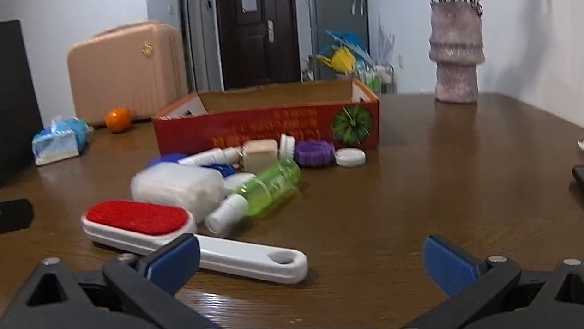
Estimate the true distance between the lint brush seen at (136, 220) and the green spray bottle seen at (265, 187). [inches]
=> 4.9 inches
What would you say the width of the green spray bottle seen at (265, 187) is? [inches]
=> 1.3 inches
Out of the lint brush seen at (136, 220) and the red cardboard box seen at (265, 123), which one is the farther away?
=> The red cardboard box
